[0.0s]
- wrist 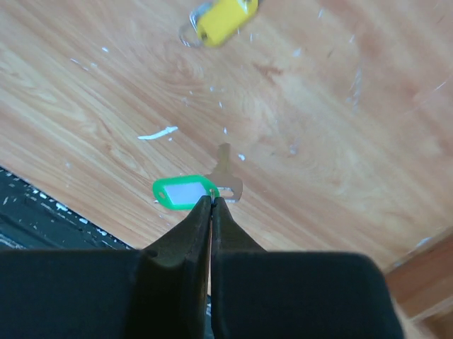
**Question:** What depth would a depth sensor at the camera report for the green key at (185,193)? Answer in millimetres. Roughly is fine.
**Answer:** ~158 mm

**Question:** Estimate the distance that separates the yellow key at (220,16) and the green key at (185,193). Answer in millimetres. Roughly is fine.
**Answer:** ~125 mm

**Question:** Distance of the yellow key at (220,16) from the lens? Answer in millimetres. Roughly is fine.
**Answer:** ~189 mm

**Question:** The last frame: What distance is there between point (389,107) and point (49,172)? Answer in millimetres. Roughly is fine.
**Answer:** ~291 mm

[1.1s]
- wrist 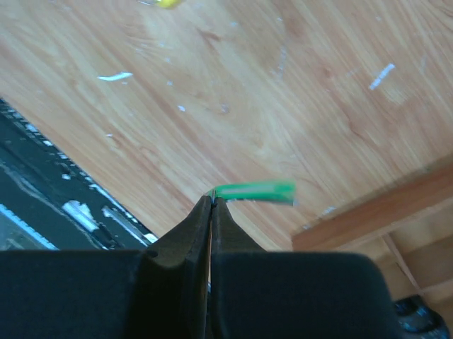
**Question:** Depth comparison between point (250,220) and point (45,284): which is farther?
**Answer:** Point (250,220)

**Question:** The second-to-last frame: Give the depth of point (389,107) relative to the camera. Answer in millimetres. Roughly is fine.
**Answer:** ~216 mm

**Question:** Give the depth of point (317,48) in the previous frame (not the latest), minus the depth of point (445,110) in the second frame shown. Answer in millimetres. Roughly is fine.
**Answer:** -49 mm

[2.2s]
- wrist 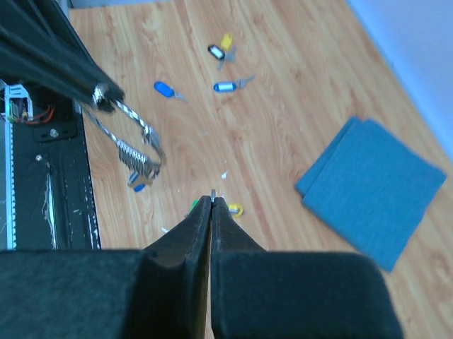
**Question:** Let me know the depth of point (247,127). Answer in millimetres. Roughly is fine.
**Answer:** ~553 mm

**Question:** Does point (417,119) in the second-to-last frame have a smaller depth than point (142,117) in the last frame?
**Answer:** Yes

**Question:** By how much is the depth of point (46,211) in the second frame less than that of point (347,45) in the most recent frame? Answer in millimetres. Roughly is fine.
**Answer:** 346 mm

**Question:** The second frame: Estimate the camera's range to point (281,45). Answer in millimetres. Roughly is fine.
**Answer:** ~244 mm

